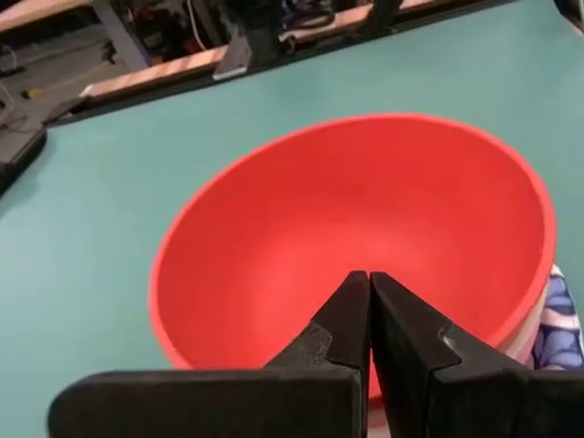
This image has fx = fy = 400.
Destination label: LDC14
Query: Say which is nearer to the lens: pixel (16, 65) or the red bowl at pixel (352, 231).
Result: Pretty sure it's the red bowl at pixel (352, 231).
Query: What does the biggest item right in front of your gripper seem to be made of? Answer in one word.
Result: Plastic
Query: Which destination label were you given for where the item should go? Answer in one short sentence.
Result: The destination label is LDC14.
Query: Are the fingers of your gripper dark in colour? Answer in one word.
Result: Yes
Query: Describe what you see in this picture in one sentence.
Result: A red bowl is tilted at the gripper's fingers above a teal tabletop, with a blue-and-white patterned item partly visible at the right.
